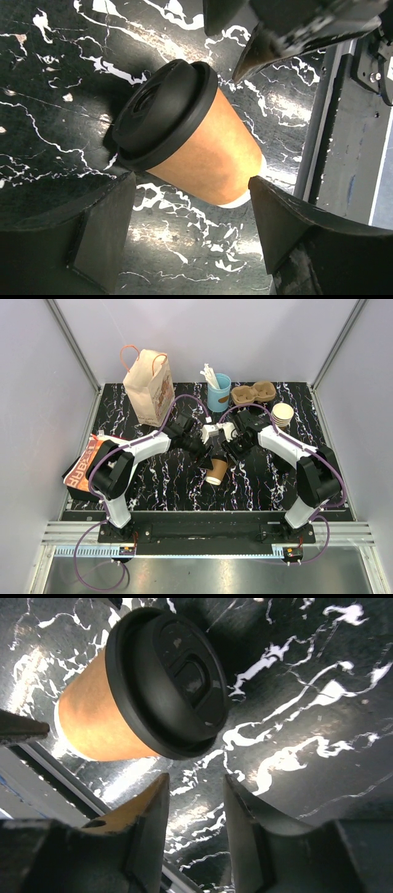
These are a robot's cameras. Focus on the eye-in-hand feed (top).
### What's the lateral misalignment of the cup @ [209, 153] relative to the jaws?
right by 0.4 in

